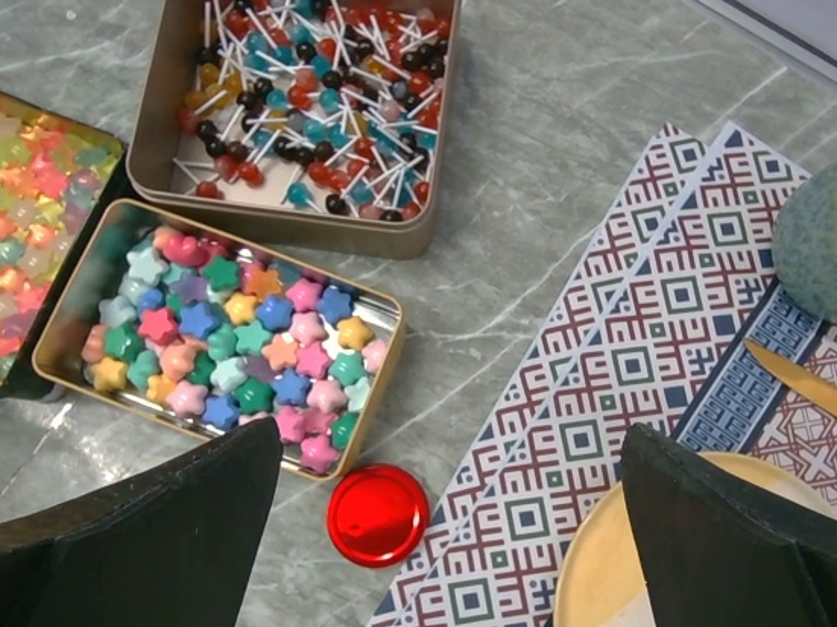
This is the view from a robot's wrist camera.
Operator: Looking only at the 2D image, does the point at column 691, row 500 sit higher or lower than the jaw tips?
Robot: lower
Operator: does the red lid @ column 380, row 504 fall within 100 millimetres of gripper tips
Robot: nope
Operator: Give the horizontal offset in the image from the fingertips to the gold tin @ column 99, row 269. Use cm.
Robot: left by 22.4 centimetres
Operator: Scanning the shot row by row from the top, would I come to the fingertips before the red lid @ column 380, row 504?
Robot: yep
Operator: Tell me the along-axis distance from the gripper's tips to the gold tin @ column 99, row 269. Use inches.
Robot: 7.7 inches
